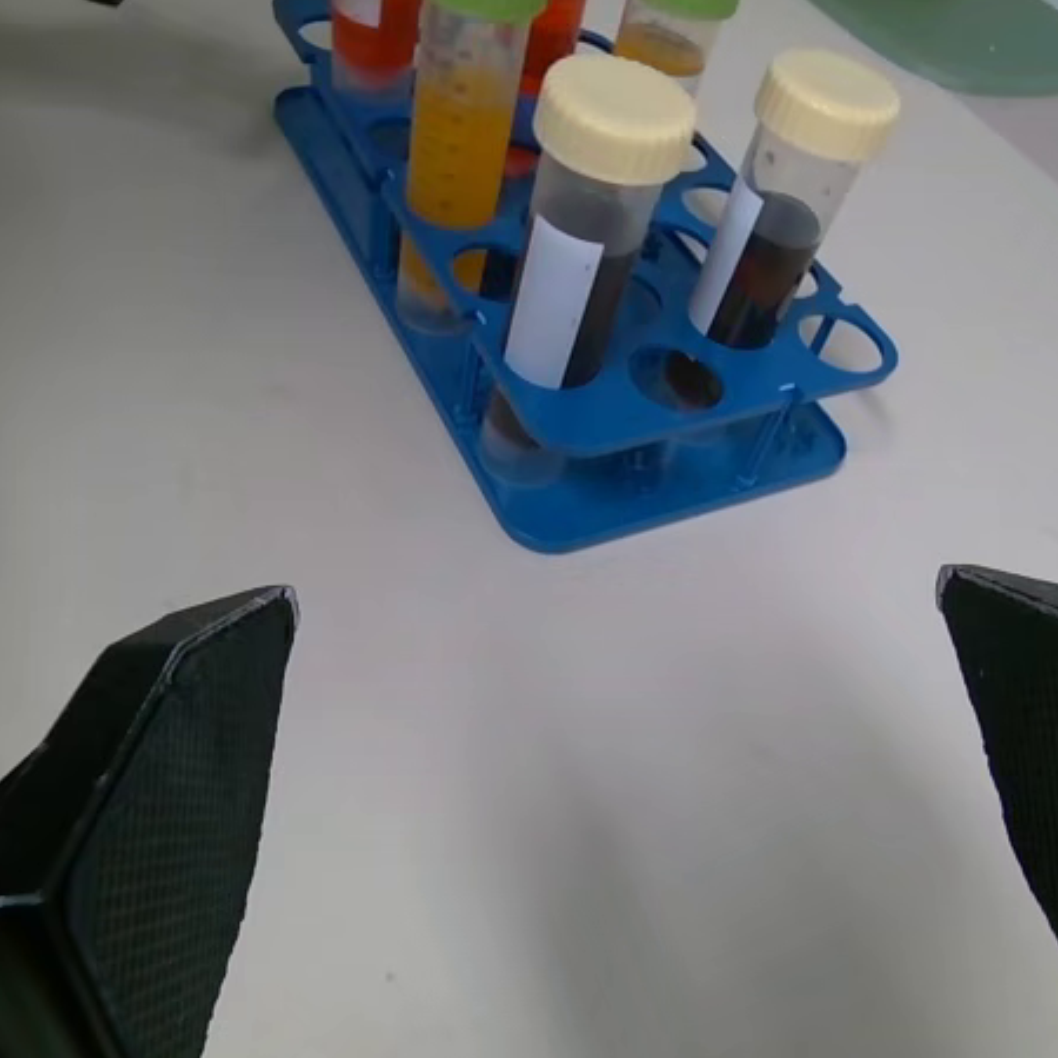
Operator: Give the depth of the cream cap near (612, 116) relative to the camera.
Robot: Somewhere near 7.5 in.
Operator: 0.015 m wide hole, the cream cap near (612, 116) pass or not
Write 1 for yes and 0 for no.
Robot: 0
